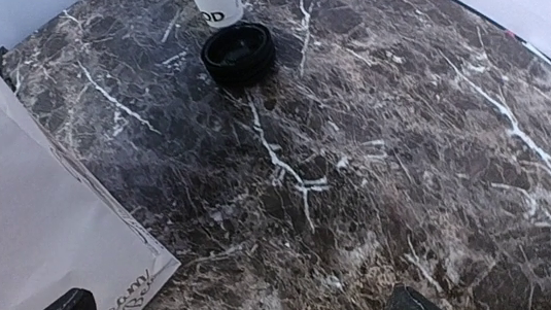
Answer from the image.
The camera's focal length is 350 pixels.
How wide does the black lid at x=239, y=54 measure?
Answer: approx. 8.4 cm
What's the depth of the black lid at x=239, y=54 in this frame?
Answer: approx. 43.6 cm
